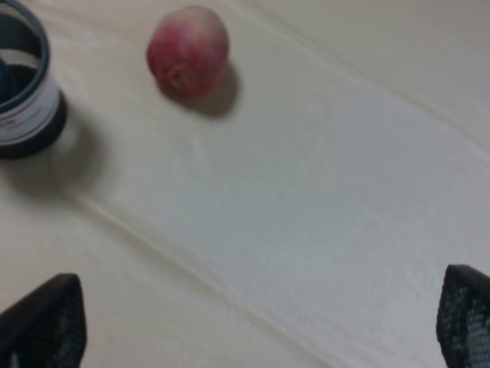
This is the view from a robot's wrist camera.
| the red peach position wrt fingertips | 4.6 cm left, 3.8 cm up, 28.2 cm forward |
